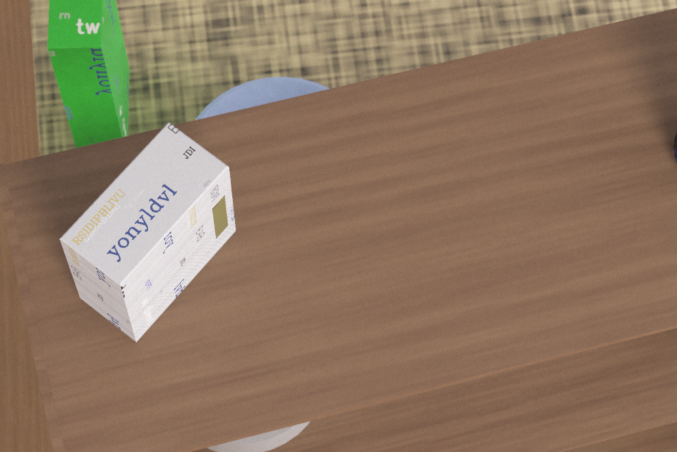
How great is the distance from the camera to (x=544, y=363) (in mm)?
1107

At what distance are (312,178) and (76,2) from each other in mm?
366

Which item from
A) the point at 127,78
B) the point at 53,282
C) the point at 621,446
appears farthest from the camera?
the point at 127,78

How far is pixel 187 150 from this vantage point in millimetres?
851

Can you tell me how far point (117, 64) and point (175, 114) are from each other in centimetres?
9.4

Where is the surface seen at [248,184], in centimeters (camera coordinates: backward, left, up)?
(-93.2, 4.8, 2.2)

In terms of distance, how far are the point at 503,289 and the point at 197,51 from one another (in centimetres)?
58.3

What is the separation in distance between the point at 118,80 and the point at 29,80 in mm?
931

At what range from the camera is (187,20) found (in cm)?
144.0

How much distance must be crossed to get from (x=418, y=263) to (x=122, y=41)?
526mm

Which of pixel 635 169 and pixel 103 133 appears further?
pixel 103 133

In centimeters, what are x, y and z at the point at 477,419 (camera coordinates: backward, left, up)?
(-109.2, -8.7, -12.1)

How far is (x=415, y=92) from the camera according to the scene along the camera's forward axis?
0.95 meters

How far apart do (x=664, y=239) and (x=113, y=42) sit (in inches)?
20.88

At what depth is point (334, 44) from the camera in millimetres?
1433

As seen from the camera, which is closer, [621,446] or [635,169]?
[635,169]

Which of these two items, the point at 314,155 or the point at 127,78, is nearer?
the point at 314,155

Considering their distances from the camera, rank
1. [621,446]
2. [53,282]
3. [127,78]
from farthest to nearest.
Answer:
[127,78]
[621,446]
[53,282]

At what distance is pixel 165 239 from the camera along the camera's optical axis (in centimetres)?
83.5

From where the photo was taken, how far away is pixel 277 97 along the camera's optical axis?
4.582ft

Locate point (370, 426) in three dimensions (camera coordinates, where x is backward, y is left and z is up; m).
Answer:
(-1.090, -0.020, -0.125)

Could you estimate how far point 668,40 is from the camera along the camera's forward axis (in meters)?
0.97

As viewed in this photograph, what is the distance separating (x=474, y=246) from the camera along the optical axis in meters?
0.92
